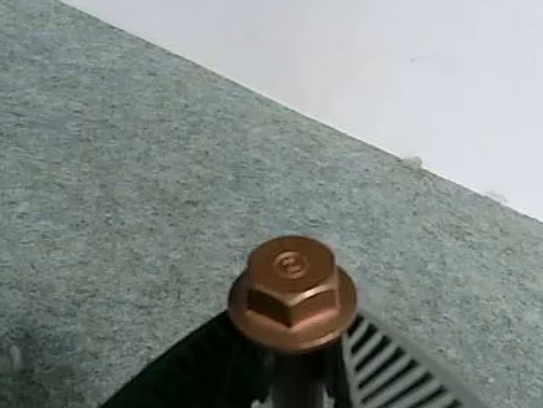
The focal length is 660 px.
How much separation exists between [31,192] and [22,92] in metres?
0.093

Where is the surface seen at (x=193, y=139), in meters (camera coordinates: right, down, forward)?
(-0.046, -0.039, 0.401)

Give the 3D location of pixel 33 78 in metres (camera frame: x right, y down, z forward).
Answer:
(-0.140, -0.074, 0.403)

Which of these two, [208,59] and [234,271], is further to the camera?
[208,59]

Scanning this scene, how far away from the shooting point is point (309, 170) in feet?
1.356

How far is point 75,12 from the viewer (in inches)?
19.41

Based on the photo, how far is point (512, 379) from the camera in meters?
0.314

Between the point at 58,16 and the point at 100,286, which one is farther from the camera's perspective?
the point at 58,16

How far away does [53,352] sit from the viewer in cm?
25.1

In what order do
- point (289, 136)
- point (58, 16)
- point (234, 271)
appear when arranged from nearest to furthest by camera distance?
point (234, 271)
point (289, 136)
point (58, 16)

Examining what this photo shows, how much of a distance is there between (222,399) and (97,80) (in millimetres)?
353

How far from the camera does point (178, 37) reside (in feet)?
1.581

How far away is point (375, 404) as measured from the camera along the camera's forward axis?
97 mm

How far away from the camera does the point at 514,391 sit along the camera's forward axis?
1.007ft

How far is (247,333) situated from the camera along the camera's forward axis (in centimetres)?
11.4

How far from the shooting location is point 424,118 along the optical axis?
0.448 meters

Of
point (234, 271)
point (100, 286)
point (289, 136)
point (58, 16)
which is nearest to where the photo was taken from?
point (100, 286)

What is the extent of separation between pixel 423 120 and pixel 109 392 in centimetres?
29.0

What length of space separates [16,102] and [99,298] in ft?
0.506

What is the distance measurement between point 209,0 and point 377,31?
11.8cm

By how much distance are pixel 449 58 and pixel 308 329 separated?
350 mm

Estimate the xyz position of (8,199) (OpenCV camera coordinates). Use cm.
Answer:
(-12.0, -0.2, 31.1)

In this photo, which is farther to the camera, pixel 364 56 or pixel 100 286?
pixel 364 56
